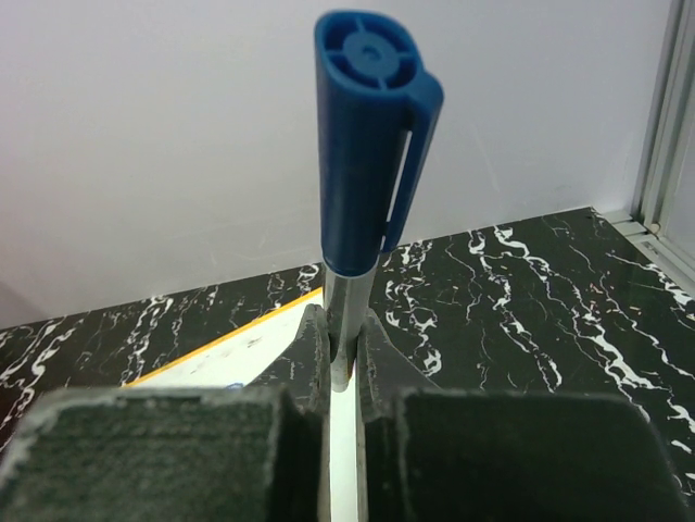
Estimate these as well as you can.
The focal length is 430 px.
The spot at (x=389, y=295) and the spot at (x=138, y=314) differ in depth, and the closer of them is the spot at (x=389, y=295).
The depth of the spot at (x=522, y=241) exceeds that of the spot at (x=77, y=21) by thirteen centimetres.
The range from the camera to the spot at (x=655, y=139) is forty-eight centimetres.
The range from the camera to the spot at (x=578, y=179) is fifty-two centimetres.
